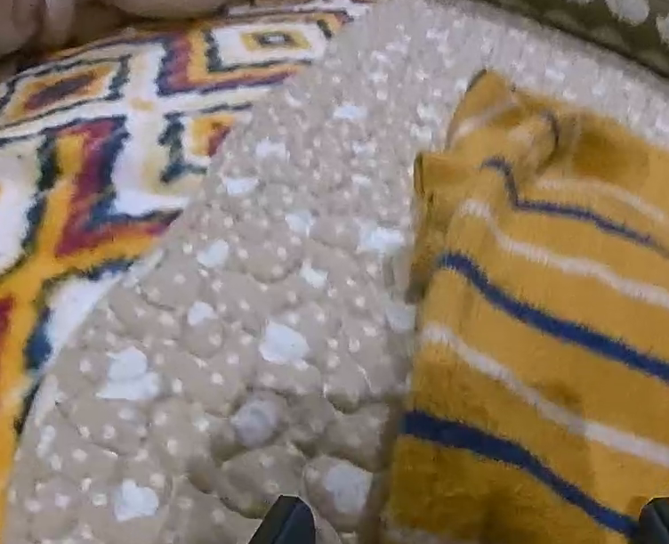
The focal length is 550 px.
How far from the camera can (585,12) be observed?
0.446 m

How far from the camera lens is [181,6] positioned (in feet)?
1.142

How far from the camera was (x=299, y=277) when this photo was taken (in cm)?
17.8

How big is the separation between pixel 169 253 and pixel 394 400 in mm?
90

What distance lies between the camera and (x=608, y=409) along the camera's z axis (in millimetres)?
111

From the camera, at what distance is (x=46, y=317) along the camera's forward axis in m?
0.163

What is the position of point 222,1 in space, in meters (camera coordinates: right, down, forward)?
(-0.100, -0.215, 0.397)

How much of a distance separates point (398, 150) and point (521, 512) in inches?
7.25

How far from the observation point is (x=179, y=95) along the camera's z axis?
270 millimetres

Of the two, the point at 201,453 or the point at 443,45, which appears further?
the point at 443,45

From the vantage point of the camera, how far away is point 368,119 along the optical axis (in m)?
0.264

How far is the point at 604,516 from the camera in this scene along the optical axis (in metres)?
0.093

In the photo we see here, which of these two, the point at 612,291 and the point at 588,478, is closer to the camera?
the point at 588,478

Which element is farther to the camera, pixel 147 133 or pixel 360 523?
pixel 147 133

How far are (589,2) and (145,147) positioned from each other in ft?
1.390

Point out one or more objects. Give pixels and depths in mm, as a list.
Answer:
- fuzzy knit sweater (660, 345): 122 mm
- quilted dotted bedspread (267, 345): 158 mm

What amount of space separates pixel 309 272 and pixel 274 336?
0.029m

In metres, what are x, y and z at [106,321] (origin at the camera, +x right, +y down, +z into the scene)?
(-0.070, 0.012, 0.157)
